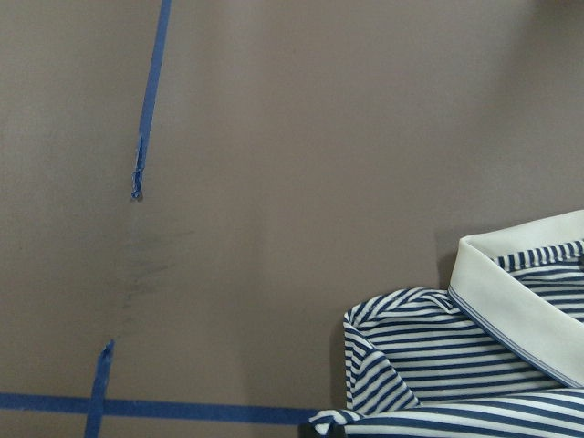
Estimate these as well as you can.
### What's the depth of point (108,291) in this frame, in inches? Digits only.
12.1

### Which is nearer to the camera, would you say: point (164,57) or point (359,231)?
point (359,231)

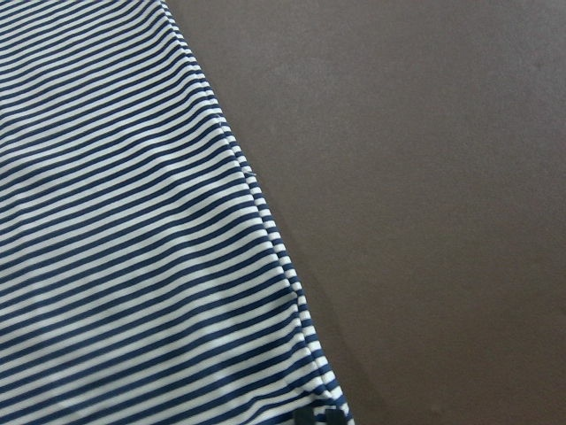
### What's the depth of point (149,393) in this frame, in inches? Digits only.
6.9

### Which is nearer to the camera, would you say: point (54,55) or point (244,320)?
point (244,320)

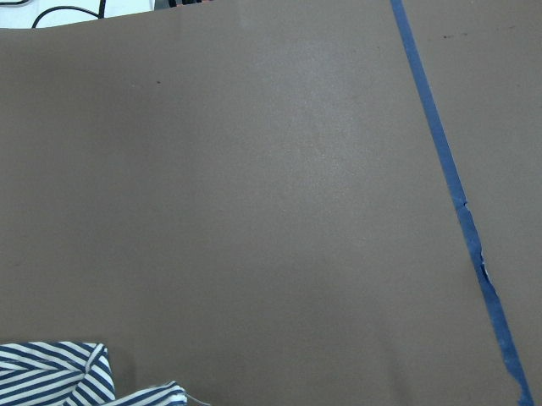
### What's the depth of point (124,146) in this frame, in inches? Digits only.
12.3

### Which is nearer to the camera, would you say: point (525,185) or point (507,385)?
point (507,385)

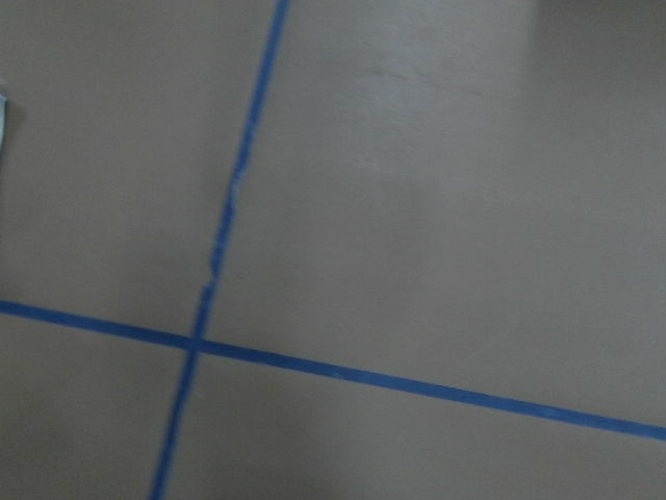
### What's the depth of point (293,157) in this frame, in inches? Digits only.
15.1

